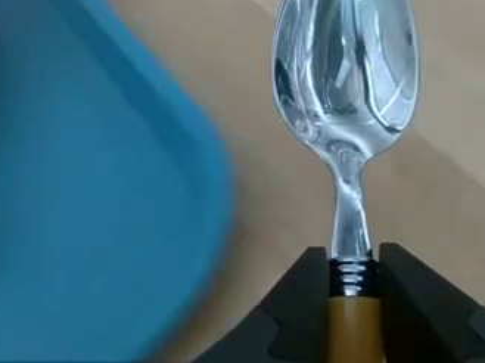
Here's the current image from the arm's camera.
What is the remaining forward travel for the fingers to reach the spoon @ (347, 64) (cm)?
Approximately 2.5 cm.

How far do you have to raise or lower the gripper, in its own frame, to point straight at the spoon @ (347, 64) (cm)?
Up: 4.2 cm.

